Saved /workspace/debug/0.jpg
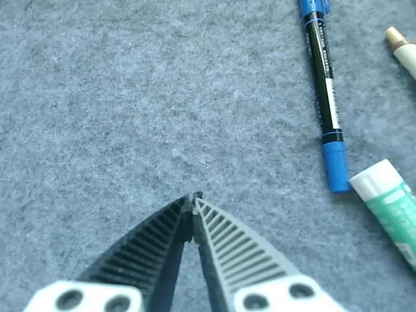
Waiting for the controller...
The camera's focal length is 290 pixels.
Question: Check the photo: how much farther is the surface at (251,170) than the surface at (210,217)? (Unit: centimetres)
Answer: 5.0 cm

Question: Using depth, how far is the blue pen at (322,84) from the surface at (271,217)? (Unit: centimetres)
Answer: 7.9 cm

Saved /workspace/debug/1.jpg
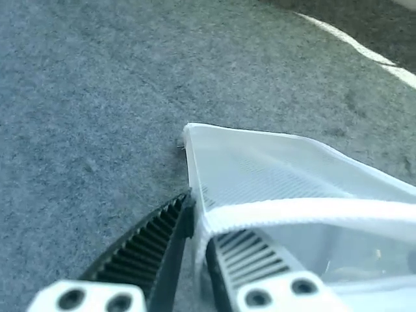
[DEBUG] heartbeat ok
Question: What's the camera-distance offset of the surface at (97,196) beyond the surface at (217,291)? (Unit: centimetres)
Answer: 19.5 cm

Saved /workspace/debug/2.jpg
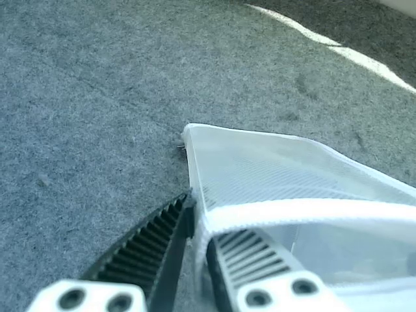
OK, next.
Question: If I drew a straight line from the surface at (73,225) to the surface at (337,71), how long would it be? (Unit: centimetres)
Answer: 33.2 cm

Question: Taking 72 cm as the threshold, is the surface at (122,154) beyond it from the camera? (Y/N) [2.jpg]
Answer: N

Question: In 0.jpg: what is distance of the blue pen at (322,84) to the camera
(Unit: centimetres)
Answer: 16.4 cm

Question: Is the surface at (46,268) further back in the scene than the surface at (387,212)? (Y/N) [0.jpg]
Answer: Y

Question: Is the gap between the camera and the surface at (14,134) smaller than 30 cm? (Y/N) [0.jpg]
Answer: Y

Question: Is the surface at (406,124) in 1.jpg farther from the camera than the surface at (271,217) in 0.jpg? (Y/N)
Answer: Y

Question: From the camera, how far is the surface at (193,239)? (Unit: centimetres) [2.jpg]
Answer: 11.9 cm

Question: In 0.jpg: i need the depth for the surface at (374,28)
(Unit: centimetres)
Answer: 16.5 cm

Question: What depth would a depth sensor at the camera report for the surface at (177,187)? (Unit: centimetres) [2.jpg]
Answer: 28.8 cm

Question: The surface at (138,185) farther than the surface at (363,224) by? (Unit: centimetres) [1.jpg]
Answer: 18.1 cm

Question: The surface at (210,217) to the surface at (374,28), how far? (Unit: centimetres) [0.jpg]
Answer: 14.2 cm

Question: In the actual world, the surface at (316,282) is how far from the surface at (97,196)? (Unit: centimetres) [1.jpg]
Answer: 24.8 cm

